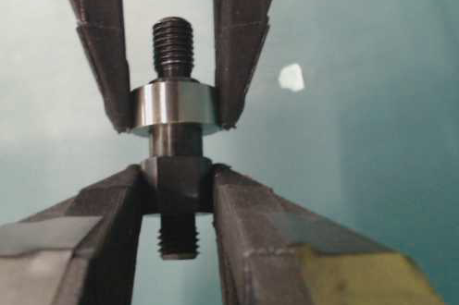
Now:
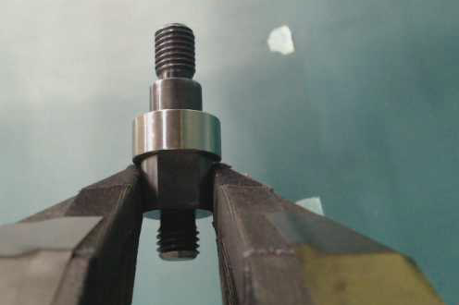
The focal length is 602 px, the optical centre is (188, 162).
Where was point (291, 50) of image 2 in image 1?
[301, 87]
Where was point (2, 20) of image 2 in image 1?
[22, 56]
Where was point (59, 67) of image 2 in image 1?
[76, 101]
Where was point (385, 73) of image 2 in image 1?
[392, 110]
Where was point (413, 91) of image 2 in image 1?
[420, 128]
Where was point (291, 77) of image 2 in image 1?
[302, 113]
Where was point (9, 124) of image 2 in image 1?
[27, 155]
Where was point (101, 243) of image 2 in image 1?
on the gripper
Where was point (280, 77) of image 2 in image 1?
[291, 113]
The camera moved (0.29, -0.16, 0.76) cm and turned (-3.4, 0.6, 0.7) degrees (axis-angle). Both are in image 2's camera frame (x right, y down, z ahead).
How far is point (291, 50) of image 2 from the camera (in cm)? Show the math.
In image 1: (301, 87)
Lens distortion: small
With the camera's turn undone = (301, 87) rotated by (3.4, -0.6, -0.7) degrees = (294, 49)
Disparity in x = 294 - 291 = 3 px, too small to triangulate
Depth ~ 28.0 cm
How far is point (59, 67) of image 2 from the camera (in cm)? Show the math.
In image 1: (76, 101)
Lens distortion: small
With the camera's turn undone = (76, 101) rotated by (3.4, -0.6, -0.7) degrees = (68, 66)
Disparity in x = 68 - 59 = 9 px, too small to triangulate
Depth ~ 30.2 cm
